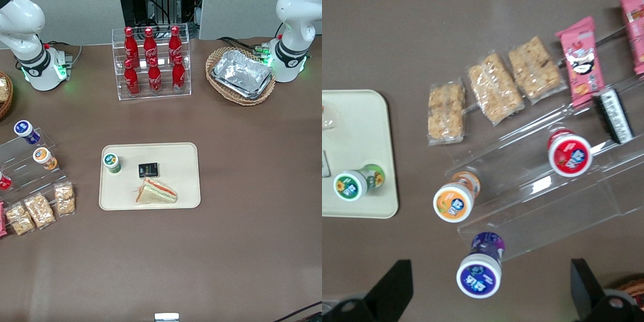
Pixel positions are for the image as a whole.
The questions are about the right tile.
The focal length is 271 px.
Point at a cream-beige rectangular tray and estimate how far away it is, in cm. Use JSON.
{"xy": [368, 126], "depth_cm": 53.6}
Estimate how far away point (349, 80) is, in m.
0.518
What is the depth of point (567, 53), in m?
0.413
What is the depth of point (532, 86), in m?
0.437
